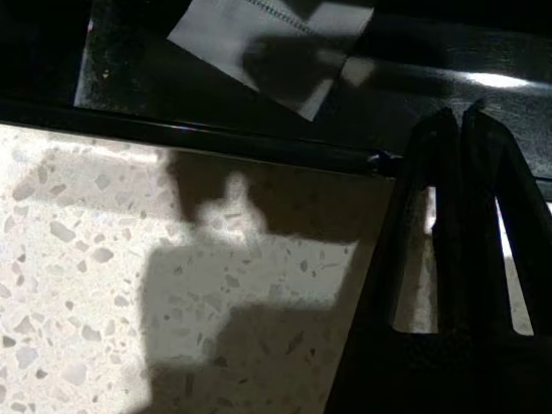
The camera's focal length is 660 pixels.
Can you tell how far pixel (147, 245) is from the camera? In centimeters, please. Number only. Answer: 17.7
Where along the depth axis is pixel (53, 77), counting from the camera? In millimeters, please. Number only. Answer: 164
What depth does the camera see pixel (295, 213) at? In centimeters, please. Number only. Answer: 17.0
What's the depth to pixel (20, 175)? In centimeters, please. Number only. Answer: 18.3
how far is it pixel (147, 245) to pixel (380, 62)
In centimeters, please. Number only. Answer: 7.6
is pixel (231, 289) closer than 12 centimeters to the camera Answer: No.
